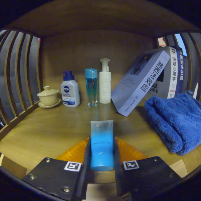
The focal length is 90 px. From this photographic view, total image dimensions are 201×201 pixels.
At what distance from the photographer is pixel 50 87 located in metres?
0.347

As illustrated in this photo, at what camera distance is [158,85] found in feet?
0.868

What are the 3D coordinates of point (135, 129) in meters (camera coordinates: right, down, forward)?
(0.079, 0.074, 0.185)

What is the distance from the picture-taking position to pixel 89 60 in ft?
1.094

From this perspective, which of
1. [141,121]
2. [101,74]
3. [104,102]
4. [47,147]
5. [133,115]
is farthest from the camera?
[104,102]

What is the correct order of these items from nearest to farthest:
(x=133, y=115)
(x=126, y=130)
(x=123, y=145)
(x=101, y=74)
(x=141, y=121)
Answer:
(x=123, y=145)
(x=126, y=130)
(x=141, y=121)
(x=133, y=115)
(x=101, y=74)

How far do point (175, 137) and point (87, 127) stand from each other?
18.2cm

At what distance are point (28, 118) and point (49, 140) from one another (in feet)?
0.494

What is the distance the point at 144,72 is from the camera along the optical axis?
0.219m

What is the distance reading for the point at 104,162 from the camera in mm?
83

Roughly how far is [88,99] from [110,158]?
0.818ft

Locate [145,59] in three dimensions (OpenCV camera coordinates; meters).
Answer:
(0.150, -0.160, 0.254)

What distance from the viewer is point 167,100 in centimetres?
18.2

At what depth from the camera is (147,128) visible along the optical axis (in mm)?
182

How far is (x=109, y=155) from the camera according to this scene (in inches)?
3.67

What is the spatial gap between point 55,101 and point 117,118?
223 mm

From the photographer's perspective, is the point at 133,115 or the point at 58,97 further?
the point at 58,97

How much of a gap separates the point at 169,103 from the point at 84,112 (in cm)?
23.5

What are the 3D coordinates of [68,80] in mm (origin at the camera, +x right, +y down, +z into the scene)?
(-102, -75, 274)

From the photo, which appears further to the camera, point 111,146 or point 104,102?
point 104,102

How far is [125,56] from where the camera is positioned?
334mm

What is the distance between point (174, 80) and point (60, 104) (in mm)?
403

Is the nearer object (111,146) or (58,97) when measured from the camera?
(111,146)
